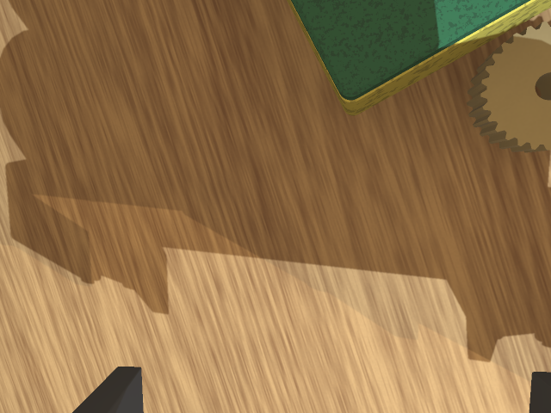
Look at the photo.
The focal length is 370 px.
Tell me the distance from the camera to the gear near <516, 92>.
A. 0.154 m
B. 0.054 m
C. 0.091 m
C
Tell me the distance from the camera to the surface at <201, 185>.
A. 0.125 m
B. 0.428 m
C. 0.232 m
A
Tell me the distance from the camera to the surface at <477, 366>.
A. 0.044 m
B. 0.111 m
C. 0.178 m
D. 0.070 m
B
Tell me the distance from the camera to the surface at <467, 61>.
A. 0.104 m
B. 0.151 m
A
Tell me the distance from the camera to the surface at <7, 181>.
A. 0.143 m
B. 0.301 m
A
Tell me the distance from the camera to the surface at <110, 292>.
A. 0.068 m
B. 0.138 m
B
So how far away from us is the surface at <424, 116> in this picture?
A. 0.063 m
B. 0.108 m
B
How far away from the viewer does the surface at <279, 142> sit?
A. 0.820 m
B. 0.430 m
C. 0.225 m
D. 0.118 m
D
